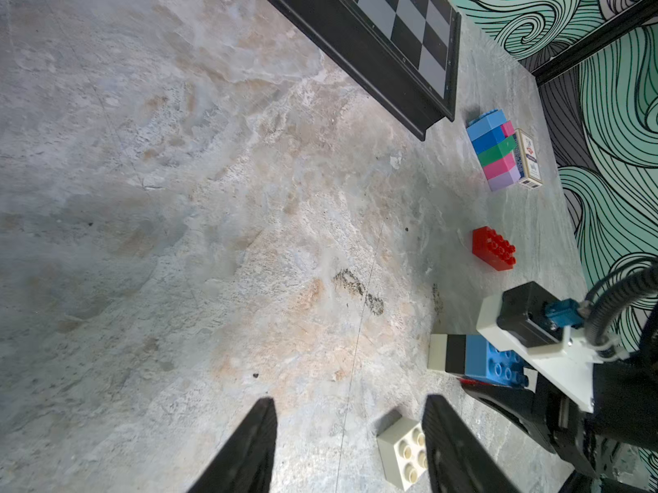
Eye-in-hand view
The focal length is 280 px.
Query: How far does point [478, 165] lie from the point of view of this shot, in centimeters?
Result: 39.4 cm
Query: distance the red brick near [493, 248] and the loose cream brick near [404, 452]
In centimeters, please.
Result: 24.5 cm
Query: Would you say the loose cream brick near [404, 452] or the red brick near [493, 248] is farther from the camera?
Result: the red brick
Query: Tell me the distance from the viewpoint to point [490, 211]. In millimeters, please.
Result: 386 mm
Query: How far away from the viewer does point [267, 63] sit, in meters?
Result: 0.229 m
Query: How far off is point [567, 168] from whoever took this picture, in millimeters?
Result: 639 mm
